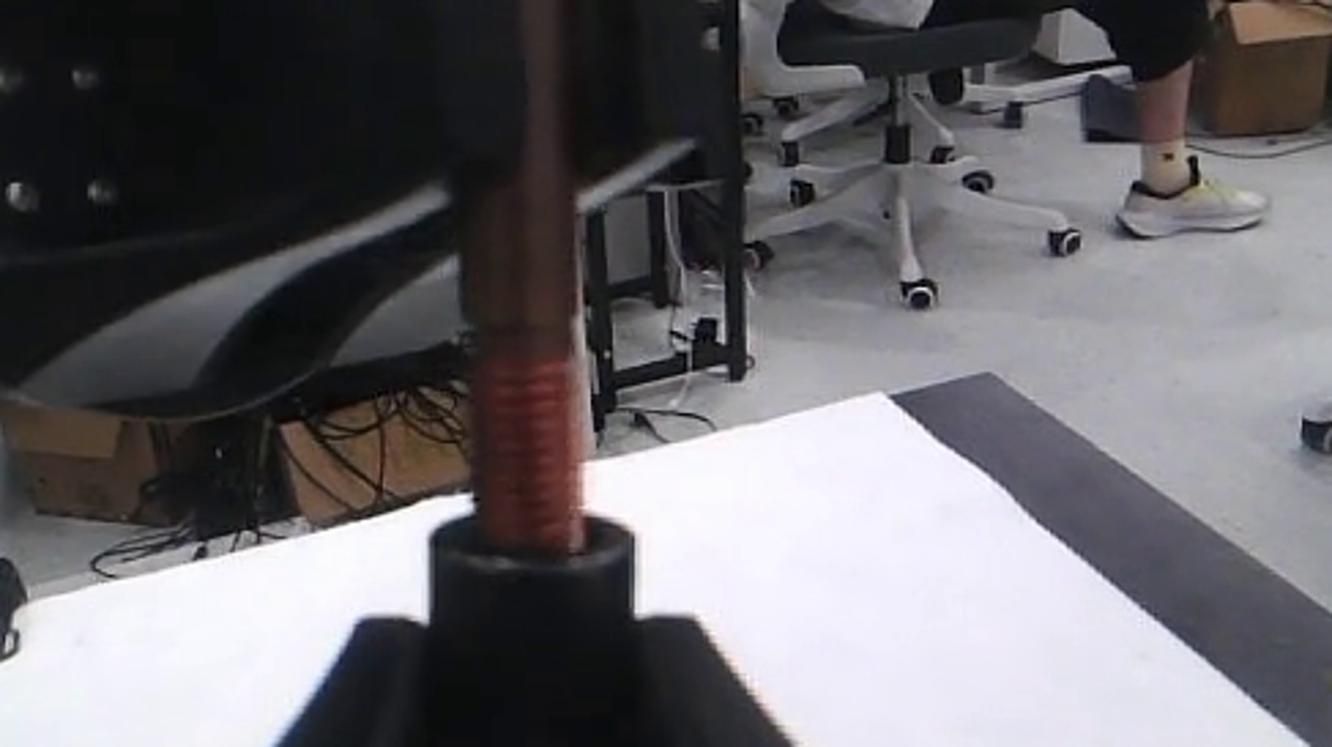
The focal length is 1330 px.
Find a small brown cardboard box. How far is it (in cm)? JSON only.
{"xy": [1264, 69], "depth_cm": 285.8}
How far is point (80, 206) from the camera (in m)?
0.136
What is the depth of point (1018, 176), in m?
2.967
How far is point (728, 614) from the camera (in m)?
0.649
